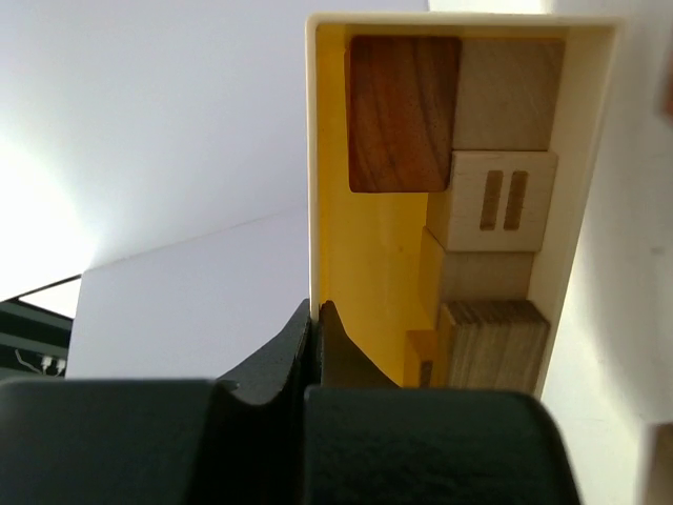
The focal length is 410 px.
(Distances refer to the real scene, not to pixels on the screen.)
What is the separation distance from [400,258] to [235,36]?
1.462 ft

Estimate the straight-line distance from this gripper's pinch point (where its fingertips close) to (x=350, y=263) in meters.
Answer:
0.03

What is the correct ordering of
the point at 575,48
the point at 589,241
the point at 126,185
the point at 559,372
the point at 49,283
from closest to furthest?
the point at 575,48, the point at 589,241, the point at 559,372, the point at 126,185, the point at 49,283

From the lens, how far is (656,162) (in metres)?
0.10

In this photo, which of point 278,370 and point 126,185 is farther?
point 126,185

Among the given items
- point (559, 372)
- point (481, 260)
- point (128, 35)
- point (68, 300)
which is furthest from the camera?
point (68, 300)

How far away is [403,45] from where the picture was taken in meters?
0.11

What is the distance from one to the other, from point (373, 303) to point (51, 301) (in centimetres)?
107.5

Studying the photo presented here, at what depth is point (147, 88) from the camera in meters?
0.55

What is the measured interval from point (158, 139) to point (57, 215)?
0.883 ft

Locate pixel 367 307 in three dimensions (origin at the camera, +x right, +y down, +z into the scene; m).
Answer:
(0.015, 0.023, 0.184)

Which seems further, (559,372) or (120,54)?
(120,54)

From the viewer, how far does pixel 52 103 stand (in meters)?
0.54

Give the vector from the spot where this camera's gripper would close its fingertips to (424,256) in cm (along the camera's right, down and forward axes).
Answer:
(4.2, -1.7, 1.5)

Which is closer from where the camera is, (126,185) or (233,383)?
(233,383)

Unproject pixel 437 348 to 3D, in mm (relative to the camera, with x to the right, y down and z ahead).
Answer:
(37, 34, 148)

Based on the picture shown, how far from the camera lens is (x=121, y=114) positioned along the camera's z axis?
0.57 m

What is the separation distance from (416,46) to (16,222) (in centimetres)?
85.1

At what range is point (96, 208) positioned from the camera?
73.0 cm

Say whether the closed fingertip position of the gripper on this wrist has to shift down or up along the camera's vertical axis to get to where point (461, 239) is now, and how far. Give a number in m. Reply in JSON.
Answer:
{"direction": "up", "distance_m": 0.023}

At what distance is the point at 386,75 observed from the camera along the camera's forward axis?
11.2 centimetres

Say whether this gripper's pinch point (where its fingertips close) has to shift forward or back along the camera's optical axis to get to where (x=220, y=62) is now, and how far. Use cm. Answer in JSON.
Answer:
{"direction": "forward", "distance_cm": 38.0}

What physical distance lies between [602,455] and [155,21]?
0.57 m

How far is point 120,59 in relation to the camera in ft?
1.66

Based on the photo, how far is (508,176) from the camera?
0.12 metres

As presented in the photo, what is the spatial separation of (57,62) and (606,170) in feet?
1.95

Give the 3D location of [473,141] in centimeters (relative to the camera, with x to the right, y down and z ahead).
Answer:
(4.1, -3.3, 12.1)
